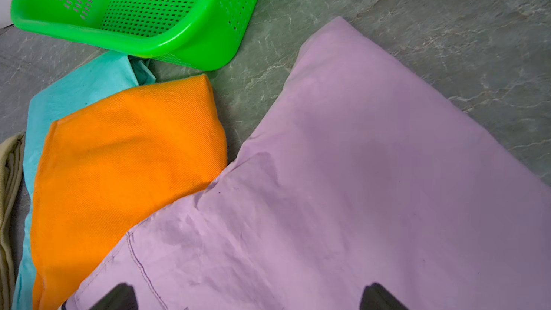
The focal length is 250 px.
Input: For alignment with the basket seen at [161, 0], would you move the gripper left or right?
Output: left
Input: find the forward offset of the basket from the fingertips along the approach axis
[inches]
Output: around 14.0 inches
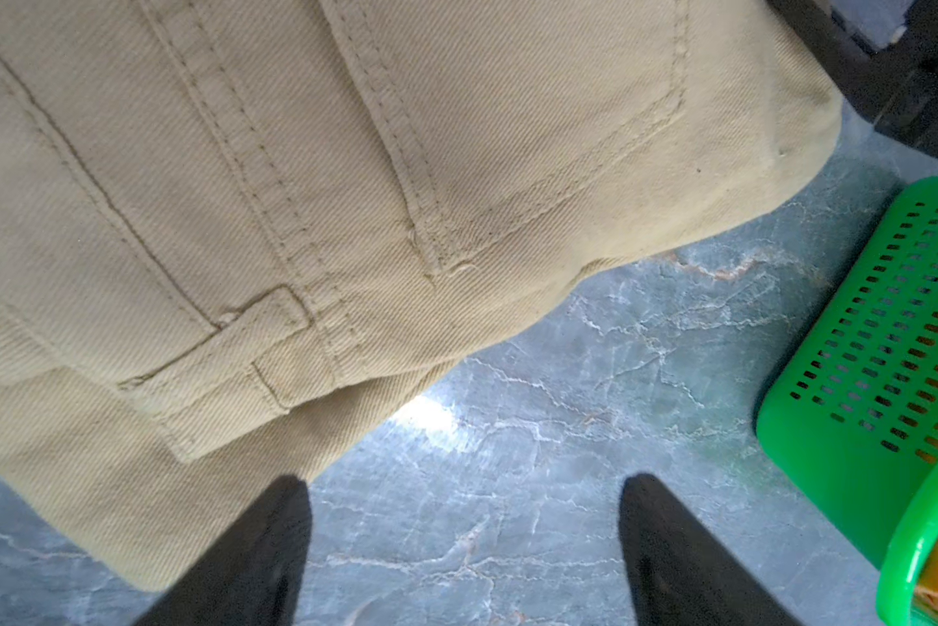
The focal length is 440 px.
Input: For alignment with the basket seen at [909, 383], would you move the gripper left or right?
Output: right
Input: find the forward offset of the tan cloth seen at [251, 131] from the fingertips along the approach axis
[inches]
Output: around 2.0 inches
